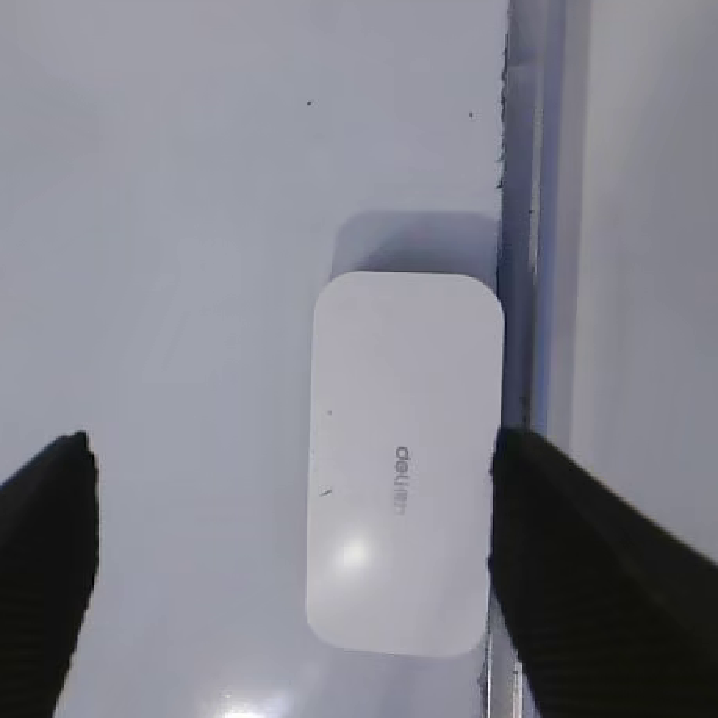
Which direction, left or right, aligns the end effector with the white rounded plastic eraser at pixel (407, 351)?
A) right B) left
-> A)
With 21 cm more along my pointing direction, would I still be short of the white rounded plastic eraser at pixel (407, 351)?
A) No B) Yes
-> A)
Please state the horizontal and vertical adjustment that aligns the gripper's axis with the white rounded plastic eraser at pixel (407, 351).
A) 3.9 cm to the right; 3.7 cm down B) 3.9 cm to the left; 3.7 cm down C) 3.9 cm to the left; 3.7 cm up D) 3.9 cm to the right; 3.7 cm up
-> A)
